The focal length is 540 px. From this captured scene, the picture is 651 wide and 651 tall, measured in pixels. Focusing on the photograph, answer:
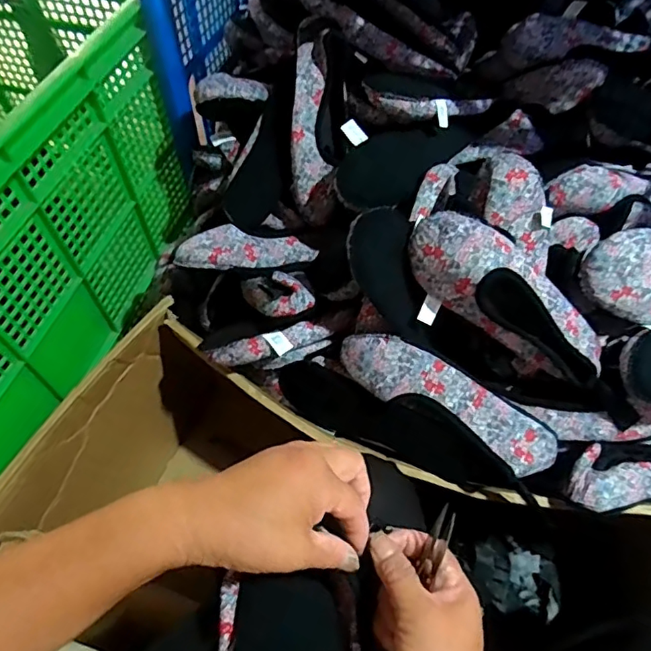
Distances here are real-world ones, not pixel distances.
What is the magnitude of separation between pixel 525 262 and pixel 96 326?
2.044 feet

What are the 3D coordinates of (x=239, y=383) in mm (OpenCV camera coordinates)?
(-108, 73, 677)

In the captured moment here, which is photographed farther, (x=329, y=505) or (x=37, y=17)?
(x=37, y=17)

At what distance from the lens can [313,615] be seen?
0.383 meters

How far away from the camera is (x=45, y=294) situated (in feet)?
2.303

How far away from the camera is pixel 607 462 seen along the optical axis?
60.0 centimetres

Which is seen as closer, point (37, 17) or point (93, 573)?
point (93, 573)

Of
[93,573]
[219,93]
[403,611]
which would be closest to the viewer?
[93,573]

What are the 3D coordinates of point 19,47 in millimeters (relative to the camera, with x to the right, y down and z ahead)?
(-543, -491, 948)

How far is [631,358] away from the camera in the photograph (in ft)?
1.857

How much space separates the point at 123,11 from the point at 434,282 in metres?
0.555

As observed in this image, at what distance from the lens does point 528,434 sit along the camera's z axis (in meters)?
0.583

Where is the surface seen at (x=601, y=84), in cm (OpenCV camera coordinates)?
(39.7, -34.6, 77.0)

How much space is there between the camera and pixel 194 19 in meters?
0.808

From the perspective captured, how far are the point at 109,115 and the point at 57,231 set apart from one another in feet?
0.583

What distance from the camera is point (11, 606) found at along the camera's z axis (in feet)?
0.950

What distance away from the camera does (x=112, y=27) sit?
0.700 metres

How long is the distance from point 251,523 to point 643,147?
78.0 cm

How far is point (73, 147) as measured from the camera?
2.243 ft

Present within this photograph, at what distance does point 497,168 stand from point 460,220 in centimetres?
9.2

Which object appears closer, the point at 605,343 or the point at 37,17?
the point at 605,343

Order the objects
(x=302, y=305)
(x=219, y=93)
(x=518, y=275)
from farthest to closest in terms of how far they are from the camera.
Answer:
1. (x=219, y=93)
2. (x=302, y=305)
3. (x=518, y=275)

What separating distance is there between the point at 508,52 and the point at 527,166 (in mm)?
303
